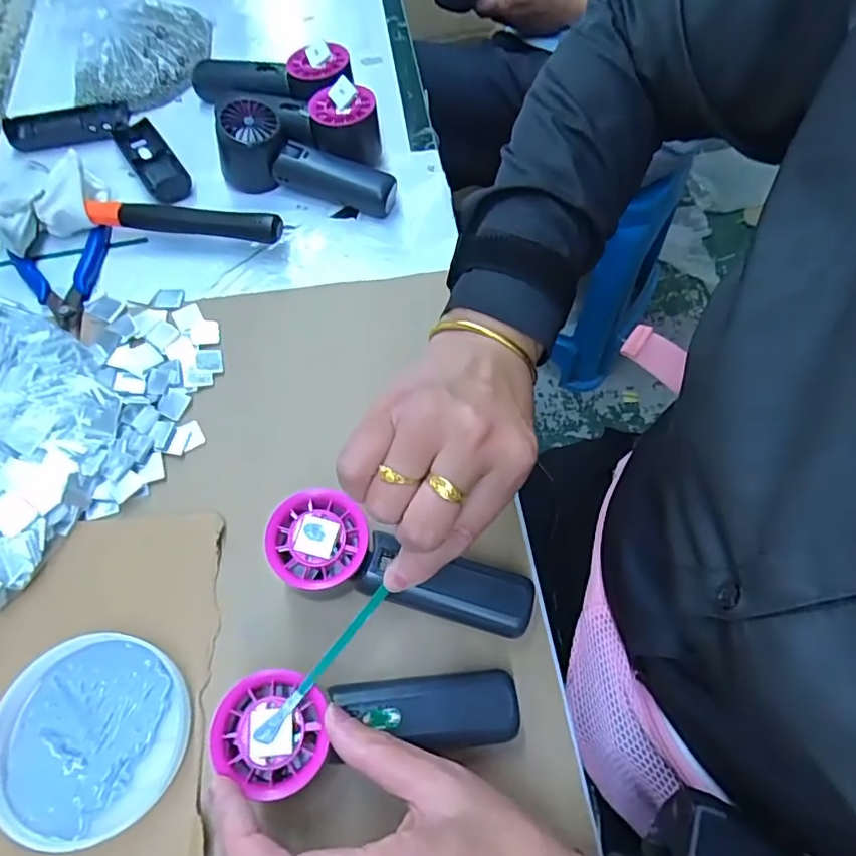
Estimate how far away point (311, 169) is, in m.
0.474
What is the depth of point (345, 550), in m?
0.320
